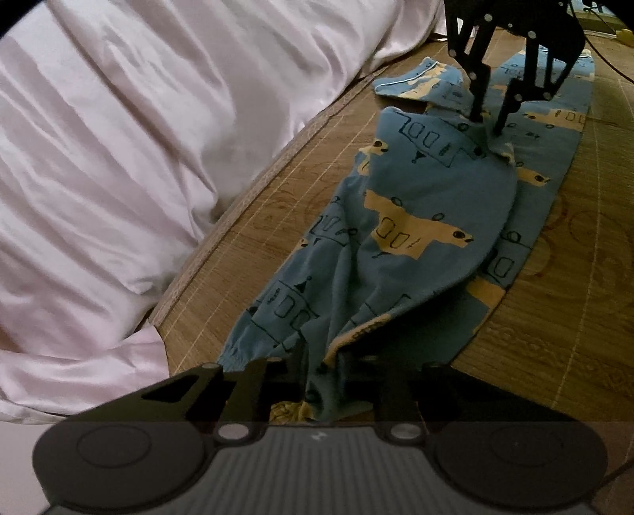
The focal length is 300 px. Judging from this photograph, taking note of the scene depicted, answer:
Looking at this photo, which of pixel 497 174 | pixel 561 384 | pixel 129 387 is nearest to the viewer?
pixel 561 384

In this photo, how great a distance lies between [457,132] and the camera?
0.219 meters

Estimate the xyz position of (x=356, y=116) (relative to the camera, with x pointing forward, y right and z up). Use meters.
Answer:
(0.398, 0.053, 0.236)

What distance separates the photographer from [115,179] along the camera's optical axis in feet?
1.012

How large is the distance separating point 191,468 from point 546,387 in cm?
16.0

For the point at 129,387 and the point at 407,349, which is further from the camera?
the point at 129,387

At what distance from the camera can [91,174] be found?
0.282 metres

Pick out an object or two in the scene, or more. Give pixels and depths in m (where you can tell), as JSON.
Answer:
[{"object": "rumpled pale quilt", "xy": [119, 159], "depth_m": 0.305}, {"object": "woven mat", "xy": [246, 254], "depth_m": 0.327}, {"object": "elastic cuff", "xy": [238, 359]}]

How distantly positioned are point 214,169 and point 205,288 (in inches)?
6.49

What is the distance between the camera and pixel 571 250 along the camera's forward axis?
13.9 cm

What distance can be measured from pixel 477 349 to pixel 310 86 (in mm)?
486

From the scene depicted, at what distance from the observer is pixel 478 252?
0.168 meters

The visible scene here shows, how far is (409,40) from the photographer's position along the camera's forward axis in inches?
17.38

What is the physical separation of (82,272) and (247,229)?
221mm

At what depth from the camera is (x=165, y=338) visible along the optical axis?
1.040 feet

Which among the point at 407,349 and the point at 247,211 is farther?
the point at 247,211

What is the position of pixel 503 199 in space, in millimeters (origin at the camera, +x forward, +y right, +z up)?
(179, 130, 53)

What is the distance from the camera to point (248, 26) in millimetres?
322
